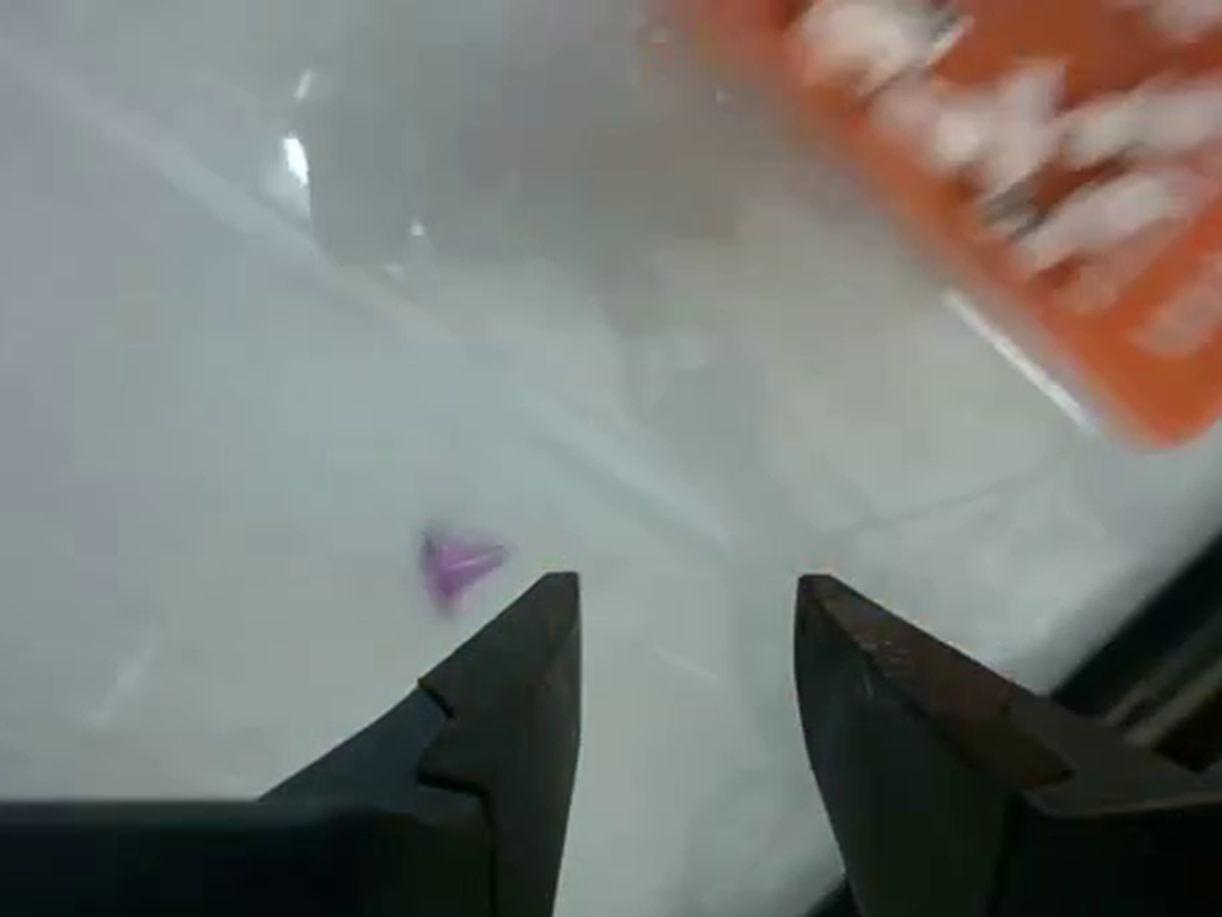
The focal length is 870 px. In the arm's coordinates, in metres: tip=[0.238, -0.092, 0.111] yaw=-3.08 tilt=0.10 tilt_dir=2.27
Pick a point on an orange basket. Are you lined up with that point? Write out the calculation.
Orange basket: at (1180, 311)
Spot straight below the gripper: (640, 357)
Gap right in the picture ≈ 0.114 m
Gap up in the picture ≈ 0.018 m
Picture right, in the arm's axes = (cos(yaw), sin(yaw)) = (cos(-3.08), sin(-3.08)) = (-0.998, -0.062)
Picture up, in the arm's axes = (-sin(yaw), cos(yaw)) = (0.062, -0.998)
Move = gap right · picture right + gap up · picture up = 0.114 · (-0.998, -0.062) + 0.018 · (0.062, -0.998) = (-0.113, -0.025) m
Target = tip + move = (0.238, -0.092) + (-0.113, -0.025) = (0.125, -0.117) m
Distance to move = √((-0.113)² + (-0.025)²) = 0.116 m
Lined up (within 0.02 m)? 0.116 ≥ 0.02, so no
